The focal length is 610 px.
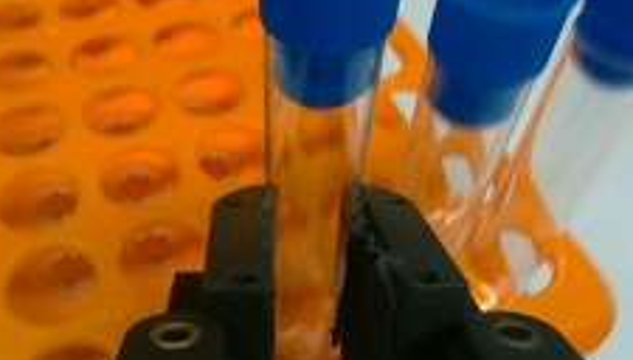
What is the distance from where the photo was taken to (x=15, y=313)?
0.111m

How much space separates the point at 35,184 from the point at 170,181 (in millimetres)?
31

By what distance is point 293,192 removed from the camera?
0.249ft

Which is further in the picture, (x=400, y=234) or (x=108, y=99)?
(x=108, y=99)

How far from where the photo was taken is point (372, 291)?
8.2 cm

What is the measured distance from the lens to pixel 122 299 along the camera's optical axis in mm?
115

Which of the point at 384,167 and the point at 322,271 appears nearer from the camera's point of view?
the point at 322,271

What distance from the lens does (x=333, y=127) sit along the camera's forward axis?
2.70 inches

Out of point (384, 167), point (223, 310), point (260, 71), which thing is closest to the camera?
point (223, 310)

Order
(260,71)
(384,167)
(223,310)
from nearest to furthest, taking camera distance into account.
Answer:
(223,310)
(384,167)
(260,71)

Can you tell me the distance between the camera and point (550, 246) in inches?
5.03

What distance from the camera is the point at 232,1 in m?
0.183

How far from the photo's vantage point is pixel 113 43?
16.7 centimetres

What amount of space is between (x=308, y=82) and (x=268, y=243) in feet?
0.090

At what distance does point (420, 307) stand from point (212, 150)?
8.4cm

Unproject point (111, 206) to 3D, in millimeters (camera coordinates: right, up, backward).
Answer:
(-45, -6, -130)

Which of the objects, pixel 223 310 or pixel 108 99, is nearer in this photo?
pixel 223 310

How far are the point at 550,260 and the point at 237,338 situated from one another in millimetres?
80

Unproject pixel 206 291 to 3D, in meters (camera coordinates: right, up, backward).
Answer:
(-0.014, -0.014, -0.075)

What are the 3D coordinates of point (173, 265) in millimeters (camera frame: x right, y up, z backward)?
(-30, -18, -126)

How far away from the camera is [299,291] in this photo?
0.287ft
